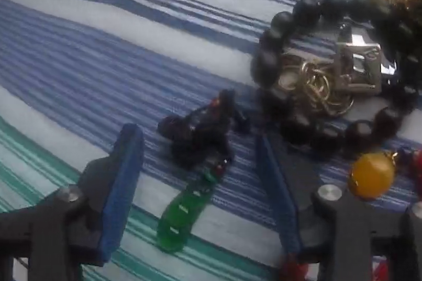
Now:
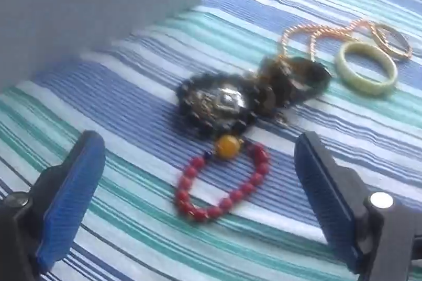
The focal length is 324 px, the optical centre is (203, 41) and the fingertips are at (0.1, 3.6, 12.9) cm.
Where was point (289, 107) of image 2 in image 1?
out of view
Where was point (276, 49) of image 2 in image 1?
out of view
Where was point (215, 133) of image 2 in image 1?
[343, 144]
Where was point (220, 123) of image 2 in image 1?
[350, 122]
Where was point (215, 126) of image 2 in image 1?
[342, 132]
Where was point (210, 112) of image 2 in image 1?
[327, 101]
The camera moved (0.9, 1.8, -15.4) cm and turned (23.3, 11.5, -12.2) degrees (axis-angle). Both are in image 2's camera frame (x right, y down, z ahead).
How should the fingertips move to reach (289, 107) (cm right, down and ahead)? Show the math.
Same point in image 1: out of view, so can't triangulate
Depth ≈ 26.8 cm
Right of the camera ≈ 7.4 cm
Down from the camera ≈ 5.7 cm
From the fingertips = (right, down, depth) - fingertips = (7.4, 5.7, 26.8) - (0.1, 3.6, 12.9) = (7.3, 2.1, 13.9) cm
Between the fingers? no
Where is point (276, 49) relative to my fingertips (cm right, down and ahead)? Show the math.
Same point in image 1: out of view, so can't triangulate
Depth ≈ 34.2 cm
Right of the camera = (x - centre x) × depth / focal length = (276 - 203) × 34.2 / 324 = 7.7 cm
Down from the camera = (y - centre y) × depth / focal length = (49 - 41) × 34.2 / 324 = 0.8 cm
From the fingertips = (right, down, depth) - fingertips = (7.7, 0.8, 34.2) - (0.1, 3.6, 12.9) = (7.6, -2.8, 21.3) cm
Between the fingers? no
